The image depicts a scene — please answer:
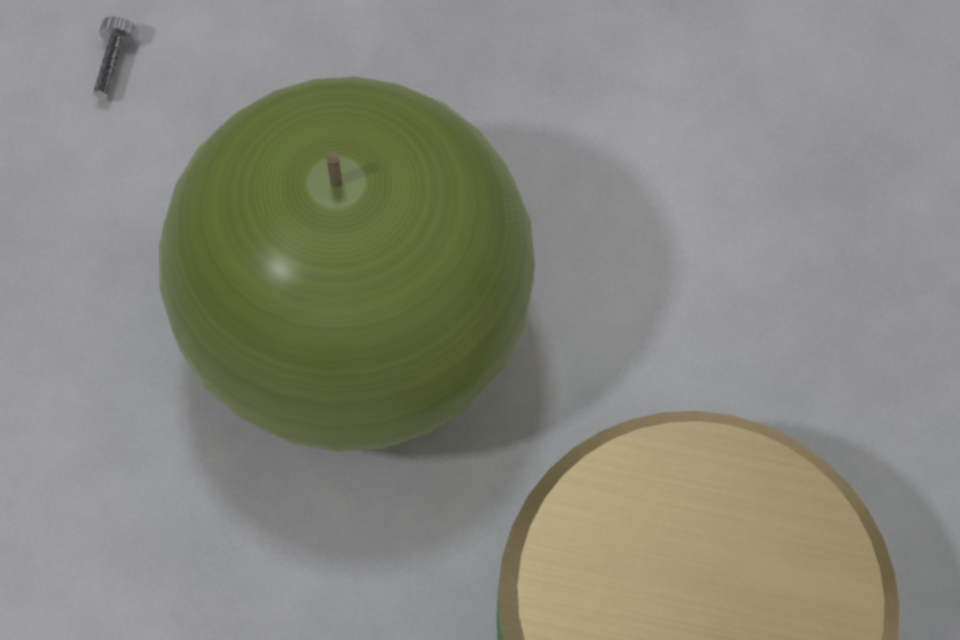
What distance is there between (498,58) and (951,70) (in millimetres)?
118

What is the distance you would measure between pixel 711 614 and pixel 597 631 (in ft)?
0.079

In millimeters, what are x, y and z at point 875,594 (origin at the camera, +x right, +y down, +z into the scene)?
(83, 58, 380)

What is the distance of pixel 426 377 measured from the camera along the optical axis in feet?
1.240

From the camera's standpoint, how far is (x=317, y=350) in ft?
1.213

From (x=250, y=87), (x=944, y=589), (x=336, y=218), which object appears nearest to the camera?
(x=336, y=218)

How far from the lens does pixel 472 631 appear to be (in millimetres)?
412

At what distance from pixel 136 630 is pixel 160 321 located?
0.252 ft

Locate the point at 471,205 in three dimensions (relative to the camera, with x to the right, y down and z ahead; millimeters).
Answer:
(-2, -24, 378)

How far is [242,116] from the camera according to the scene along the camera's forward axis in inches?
15.39

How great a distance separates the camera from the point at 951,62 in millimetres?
474

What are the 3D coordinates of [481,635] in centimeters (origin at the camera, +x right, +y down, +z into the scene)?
(0.0, 7.2, 41.1)

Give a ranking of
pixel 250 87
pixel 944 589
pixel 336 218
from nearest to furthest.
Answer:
1. pixel 336 218
2. pixel 944 589
3. pixel 250 87

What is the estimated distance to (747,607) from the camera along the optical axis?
14.90 inches

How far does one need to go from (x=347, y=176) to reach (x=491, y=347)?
49mm

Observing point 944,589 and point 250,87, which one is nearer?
point 944,589

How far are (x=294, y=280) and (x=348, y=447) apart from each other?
0.156 ft

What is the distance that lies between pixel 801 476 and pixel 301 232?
12.0 cm

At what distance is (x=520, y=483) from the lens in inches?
16.78

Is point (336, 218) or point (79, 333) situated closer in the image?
point (336, 218)

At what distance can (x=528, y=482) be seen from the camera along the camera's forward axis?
1.399 feet

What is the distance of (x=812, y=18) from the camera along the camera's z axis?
47.9 cm
